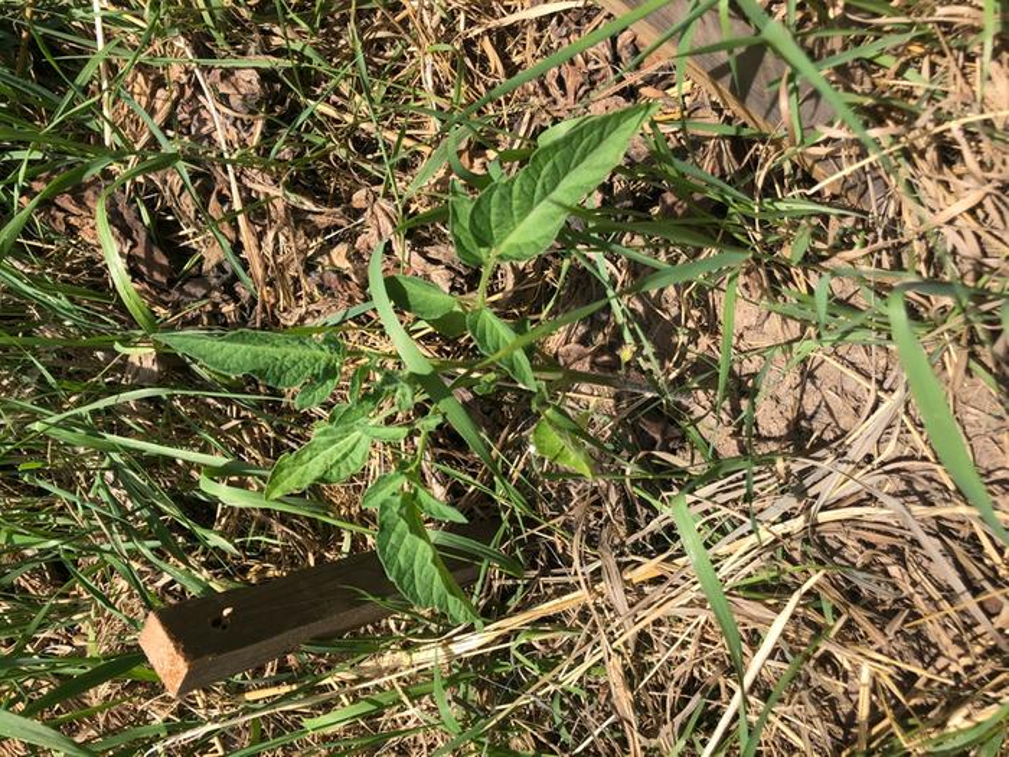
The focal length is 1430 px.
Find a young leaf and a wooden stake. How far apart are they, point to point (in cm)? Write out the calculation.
Young leaf: pixel (549, 186), depth ≈ 52.9 cm
Wooden stake: pixel (276, 616), depth ≈ 61.1 cm
Offset across the image ≈ 20.7 cm
Depth offset = 61.1 - 52.9 = 8.2 cm
Distance = √(offset across the image² + depth offset²) = √(20.7² + 8.2²) = 22.3 cm
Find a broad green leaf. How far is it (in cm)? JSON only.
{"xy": [712, 591], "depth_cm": 56.1}
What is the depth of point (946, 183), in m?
0.560
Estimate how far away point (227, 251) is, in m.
0.703
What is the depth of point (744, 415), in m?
0.619
